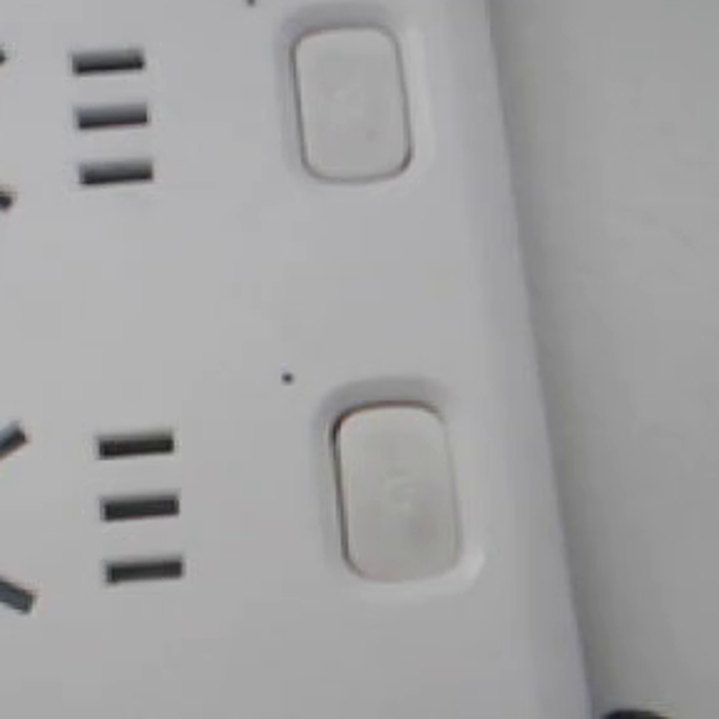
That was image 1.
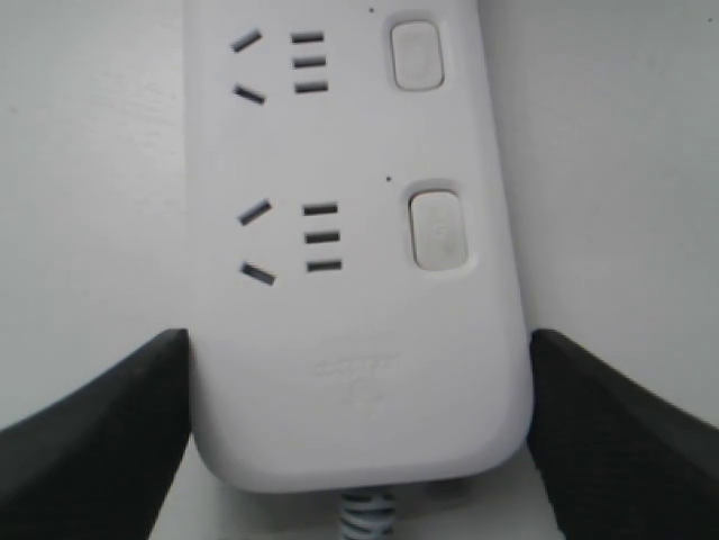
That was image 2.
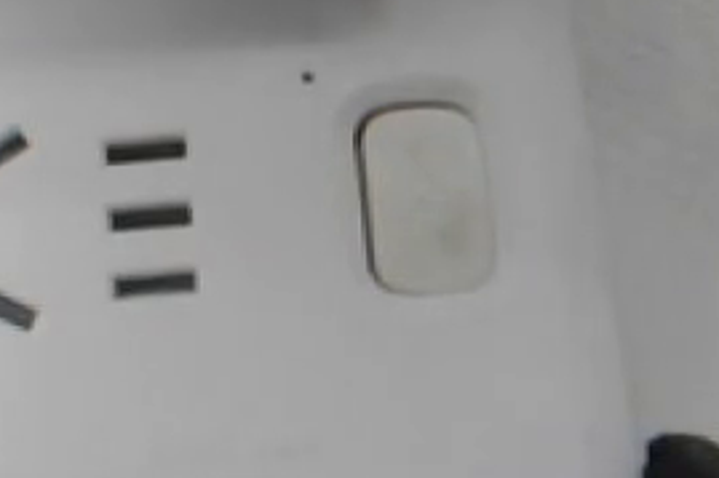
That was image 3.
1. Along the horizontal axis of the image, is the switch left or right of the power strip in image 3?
right
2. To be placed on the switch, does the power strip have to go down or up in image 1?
up
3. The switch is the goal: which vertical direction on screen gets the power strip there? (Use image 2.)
up
